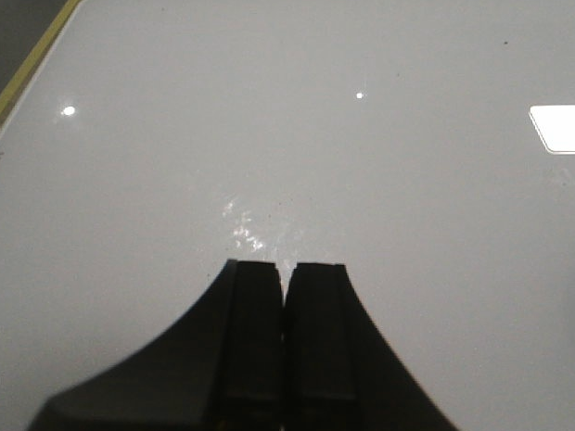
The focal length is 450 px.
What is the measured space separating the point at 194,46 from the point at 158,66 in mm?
63

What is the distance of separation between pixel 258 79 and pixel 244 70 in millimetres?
28

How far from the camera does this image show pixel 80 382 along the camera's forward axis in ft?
1.115

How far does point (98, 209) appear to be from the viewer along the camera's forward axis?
1.465 feet

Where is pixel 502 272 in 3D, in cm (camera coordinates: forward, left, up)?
(38.6, -17.9, -4.8)

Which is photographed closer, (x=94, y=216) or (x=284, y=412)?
(x=284, y=412)

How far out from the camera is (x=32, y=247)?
1.378 ft

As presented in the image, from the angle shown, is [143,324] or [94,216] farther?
[94,216]

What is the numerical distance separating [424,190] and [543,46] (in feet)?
1.073

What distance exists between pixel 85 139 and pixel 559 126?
0.528 meters

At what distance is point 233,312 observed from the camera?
93 millimetres

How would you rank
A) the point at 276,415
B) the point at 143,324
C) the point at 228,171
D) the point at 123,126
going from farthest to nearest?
the point at 123,126 > the point at 228,171 > the point at 143,324 > the point at 276,415

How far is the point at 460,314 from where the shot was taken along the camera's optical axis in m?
0.363

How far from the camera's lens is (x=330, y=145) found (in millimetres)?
493

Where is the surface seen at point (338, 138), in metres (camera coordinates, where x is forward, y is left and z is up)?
(0.500, -0.056, 0.085)

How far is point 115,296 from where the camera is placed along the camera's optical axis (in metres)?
0.386

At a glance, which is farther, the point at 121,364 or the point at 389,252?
the point at 389,252

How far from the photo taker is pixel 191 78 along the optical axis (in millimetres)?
585

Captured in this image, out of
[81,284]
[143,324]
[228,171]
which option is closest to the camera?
[143,324]

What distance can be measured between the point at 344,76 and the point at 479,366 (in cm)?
37.9

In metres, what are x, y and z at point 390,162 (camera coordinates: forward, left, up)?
(0.473, -0.108, 0.055)

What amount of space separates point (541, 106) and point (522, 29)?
17.7 centimetres

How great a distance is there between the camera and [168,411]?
0.212ft
